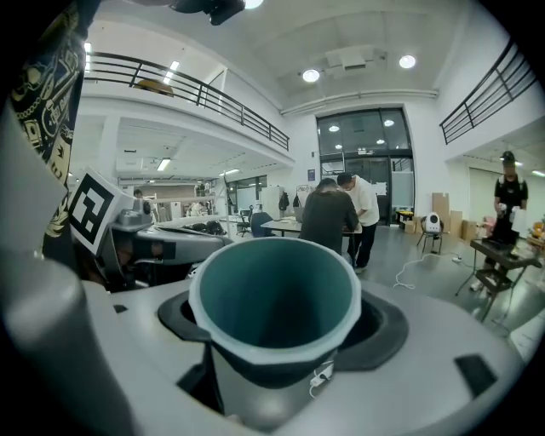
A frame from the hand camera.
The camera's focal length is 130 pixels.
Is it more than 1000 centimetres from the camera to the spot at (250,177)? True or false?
false
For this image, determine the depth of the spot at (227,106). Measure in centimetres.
249.1 centimetres or so.
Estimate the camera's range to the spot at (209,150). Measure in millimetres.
About 3195 millimetres.
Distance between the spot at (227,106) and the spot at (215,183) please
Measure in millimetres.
~1980 millimetres
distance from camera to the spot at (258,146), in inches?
128.9 inches.
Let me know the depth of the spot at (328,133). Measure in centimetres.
It's roughly 441.4 centimetres from the lens.
